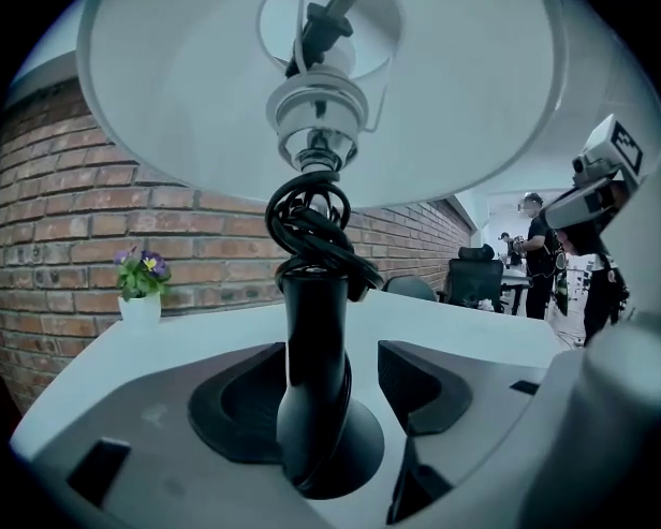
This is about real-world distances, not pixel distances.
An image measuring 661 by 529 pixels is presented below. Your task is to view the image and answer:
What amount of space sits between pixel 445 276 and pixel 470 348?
4.889 ft

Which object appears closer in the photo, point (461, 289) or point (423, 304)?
point (423, 304)

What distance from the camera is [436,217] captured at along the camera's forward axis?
1.17 m

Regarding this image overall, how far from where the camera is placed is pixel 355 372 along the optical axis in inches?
6.94

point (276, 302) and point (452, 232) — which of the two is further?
point (452, 232)

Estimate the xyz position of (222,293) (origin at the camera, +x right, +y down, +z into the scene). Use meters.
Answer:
(-0.263, 0.071, 0.350)

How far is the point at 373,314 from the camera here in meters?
0.38

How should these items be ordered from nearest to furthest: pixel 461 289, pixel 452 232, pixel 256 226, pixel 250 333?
1. pixel 250 333
2. pixel 256 226
3. pixel 461 289
4. pixel 452 232

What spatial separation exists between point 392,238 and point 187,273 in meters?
0.80

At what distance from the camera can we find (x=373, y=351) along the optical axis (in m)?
0.22

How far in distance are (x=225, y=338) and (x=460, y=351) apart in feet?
1.27

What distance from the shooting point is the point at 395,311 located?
389 millimetres

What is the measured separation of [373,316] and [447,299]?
130.2 centimetres

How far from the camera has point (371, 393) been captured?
0.14m

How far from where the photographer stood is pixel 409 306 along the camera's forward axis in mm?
429

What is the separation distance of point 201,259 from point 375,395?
1.374ft

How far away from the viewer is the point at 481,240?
7.380 feet

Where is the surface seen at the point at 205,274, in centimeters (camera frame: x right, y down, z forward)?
(-29.3, 2.3, 32.5)

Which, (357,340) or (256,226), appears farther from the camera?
(256,226)

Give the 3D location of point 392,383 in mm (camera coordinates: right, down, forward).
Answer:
(42, 82, 92)

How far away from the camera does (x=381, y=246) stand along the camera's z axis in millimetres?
711

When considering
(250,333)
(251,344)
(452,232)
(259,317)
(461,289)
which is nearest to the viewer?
(251,344)

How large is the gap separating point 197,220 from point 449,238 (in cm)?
188.4
